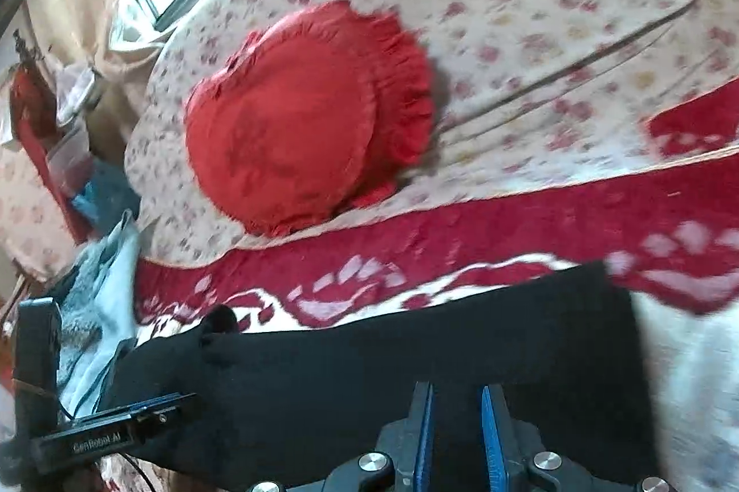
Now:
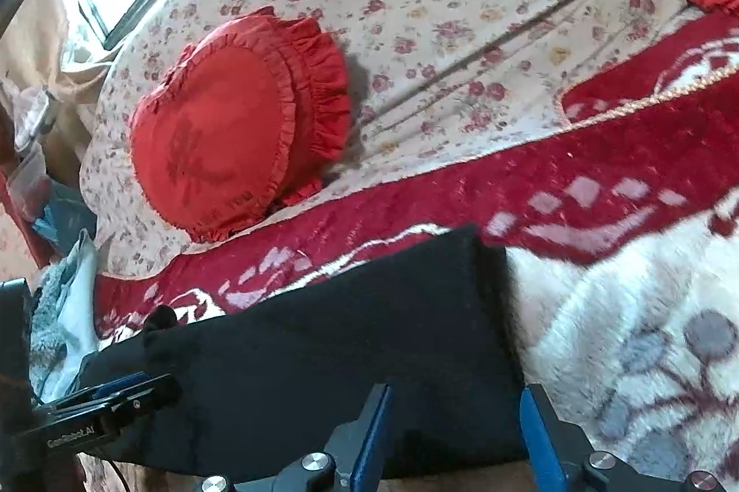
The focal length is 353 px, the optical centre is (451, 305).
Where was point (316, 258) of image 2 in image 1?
[411, 275]
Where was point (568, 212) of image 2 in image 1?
[680, 258]
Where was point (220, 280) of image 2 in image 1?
[290, 284]
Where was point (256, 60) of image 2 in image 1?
[333, 53]
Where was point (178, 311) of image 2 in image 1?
[238, 311]
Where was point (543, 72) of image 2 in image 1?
[629, 96]
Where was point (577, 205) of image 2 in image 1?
[687, 251]
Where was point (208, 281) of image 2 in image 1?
[274, 282]
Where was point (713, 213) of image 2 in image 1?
out of view
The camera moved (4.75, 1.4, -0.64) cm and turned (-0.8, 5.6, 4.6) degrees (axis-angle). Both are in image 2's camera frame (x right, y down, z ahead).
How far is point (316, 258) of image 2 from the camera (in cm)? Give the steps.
Match in image 1: (411, 275)
Lens distortion: too large to triangulate
Depth ≈ 25.4 cm
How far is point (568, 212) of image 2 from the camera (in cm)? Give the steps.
Match in image 1: (680, 258)
Lens distortion: too large to triangulate
Depth ≈ 19.7 cm
